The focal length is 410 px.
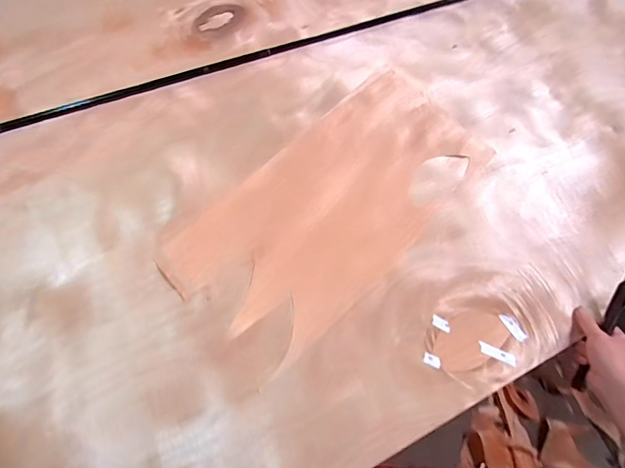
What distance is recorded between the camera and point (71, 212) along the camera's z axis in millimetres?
621

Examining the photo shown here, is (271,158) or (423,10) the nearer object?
(271,158)

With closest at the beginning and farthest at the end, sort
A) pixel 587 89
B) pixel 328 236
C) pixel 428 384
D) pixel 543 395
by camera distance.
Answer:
pixel 428 384 < pixel 328 236 < pixel 587 89 < pixel 543 395

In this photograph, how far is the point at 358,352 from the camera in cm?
57.4

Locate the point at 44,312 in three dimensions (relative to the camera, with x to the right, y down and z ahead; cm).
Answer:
(-39.6, 11.6, 57.2)

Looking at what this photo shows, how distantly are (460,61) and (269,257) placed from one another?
1.605 ft

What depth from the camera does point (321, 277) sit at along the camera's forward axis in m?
0.604

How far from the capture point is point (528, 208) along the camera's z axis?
63.4 centimetres

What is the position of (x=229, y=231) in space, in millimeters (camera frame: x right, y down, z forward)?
(-129, -4, 622)

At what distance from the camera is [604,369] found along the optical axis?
51.2 centimetres

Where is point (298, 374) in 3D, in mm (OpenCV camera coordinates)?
(-20, 196, 563)

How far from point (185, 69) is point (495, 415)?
1.243 m

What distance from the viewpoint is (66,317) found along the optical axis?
0.569 meters

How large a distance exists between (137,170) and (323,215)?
1.057 ft

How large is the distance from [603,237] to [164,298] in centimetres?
65.1

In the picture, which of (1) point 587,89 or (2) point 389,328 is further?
(1) point 587,89

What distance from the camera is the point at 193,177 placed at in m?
0.656

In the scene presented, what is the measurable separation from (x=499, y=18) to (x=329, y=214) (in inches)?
20.31

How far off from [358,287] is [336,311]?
0.159ft

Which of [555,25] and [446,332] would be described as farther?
[555,25]

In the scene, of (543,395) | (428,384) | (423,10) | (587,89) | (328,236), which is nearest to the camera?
(428,384)

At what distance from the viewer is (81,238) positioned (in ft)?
1.993

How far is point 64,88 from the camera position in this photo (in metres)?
0.740
